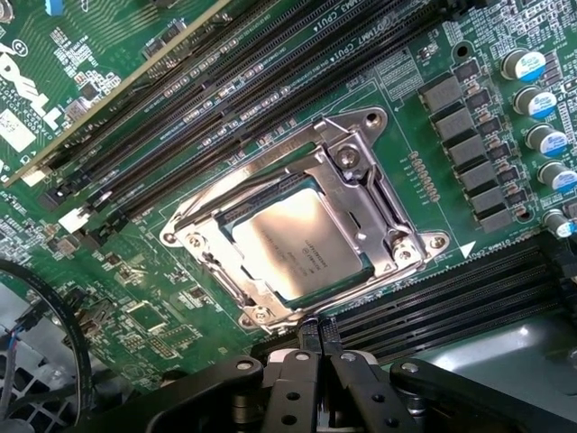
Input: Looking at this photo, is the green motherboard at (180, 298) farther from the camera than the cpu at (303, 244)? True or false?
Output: True
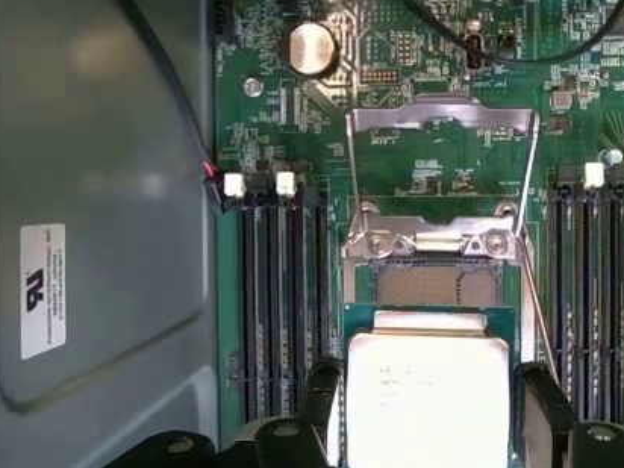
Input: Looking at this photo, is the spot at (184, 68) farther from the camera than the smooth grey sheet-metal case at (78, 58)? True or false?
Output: True
